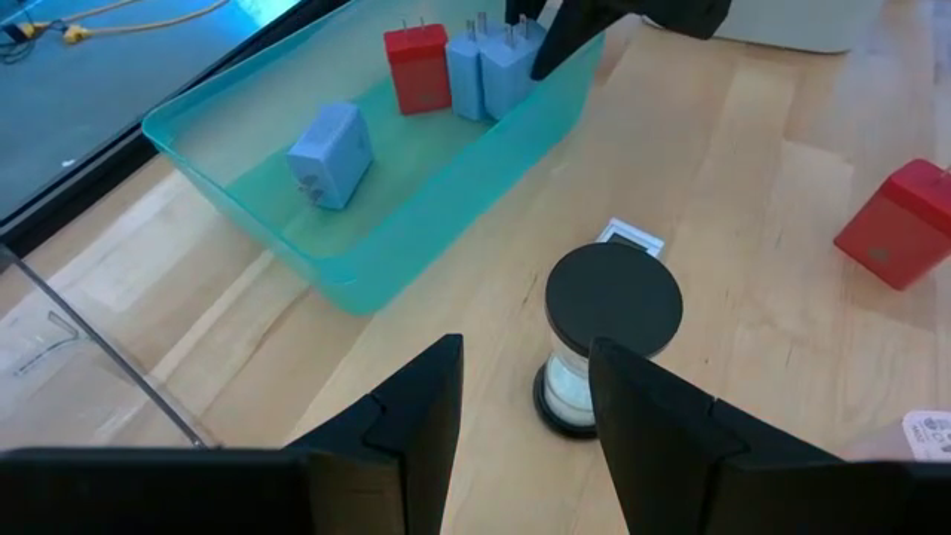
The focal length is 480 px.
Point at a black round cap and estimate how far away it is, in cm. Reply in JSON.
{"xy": [612, 290], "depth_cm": 16.5}
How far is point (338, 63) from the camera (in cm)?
38.5
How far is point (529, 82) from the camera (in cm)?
33.9
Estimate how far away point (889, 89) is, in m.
0.376
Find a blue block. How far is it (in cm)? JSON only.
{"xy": [332, 153], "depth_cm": 30.0}
